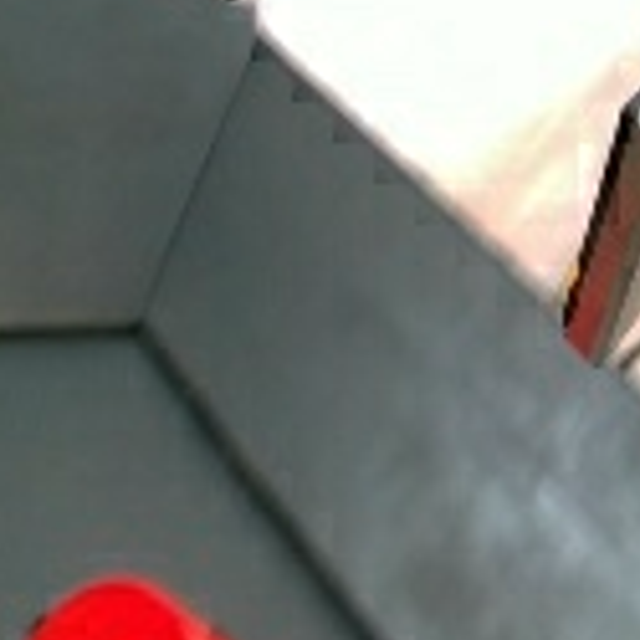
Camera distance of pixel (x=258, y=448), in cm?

49.7 centimeters

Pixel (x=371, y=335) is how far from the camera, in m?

0.524 meters

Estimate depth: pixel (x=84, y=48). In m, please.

0.521 meters

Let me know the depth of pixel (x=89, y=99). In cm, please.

52.2 centimeters

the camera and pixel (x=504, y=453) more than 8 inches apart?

yes

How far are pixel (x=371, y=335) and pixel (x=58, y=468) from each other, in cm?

20.3 centimeters

